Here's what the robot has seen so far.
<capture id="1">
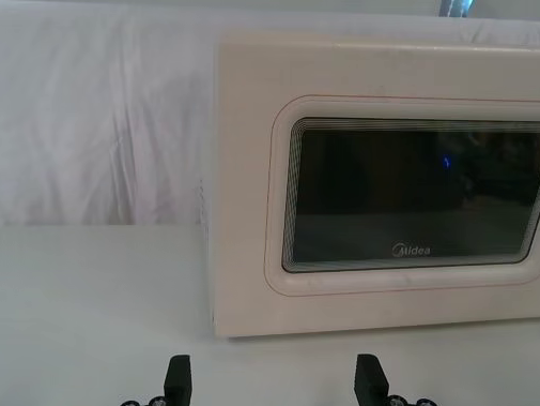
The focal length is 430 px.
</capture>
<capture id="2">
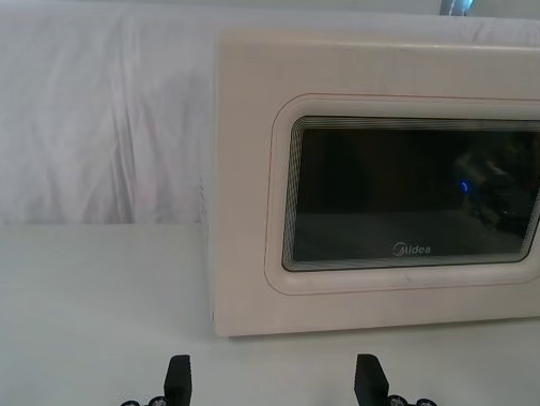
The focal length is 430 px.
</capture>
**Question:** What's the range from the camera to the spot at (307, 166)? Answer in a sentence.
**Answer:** Seen from the camera, the spot at (307, 166) lies at a depth of 12.8 inches.

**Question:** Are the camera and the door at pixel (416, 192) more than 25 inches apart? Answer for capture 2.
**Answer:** No

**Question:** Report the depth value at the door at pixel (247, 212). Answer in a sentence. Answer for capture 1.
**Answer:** The range from the camera to the door at pixel (247, 212) is 12.8 inches.

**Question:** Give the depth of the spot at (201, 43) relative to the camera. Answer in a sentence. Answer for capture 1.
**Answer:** The spot at (201, 43) has a depth from the camera of 24.3 inches.

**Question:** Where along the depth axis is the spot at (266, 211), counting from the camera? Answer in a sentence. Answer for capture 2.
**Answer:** The spot at (266, 211) sits 12.9 inches from the camera.

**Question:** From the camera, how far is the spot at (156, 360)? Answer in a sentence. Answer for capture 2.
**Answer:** The spot at (156, 360) is at a depth of 13.7 inches.

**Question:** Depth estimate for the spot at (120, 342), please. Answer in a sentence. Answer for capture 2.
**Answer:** The range from the camera to the spot at (120, 342) is 14.5 inches.

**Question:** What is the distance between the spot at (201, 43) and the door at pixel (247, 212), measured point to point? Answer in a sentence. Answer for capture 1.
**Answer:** The direct distance between the spot at (201, 43) and the door at pixel (247, 212) works out to 15.1 inches.

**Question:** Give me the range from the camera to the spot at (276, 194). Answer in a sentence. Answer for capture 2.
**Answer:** The spot at (276, 194) is at a depth of 12.8 inches.

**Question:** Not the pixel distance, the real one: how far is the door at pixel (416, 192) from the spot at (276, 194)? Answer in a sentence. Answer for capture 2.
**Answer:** The door at pixel (416, 192) and the spot at (276, 194) are 4.7 inches apart.

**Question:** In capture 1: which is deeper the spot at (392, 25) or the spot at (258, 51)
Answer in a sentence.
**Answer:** Comparing how far the spot at (392, 25) and the spot at (258, 51) are from the camera, the farther is the spot at (392, 25).

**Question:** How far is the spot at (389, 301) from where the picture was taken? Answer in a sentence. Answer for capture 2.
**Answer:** From the look of it, the spot at (389, 301) is 15.1 inches from the camera.

